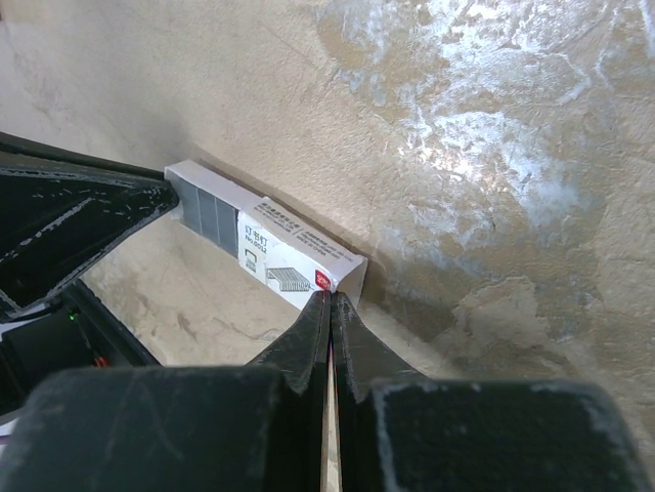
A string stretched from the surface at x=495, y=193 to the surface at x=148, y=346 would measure 12.2 in.
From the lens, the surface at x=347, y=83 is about 5.3 in away.
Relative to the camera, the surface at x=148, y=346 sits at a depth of 13.1 in.
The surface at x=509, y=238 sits 4.6 in from the camera.
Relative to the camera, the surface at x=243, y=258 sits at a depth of 6.9 in.
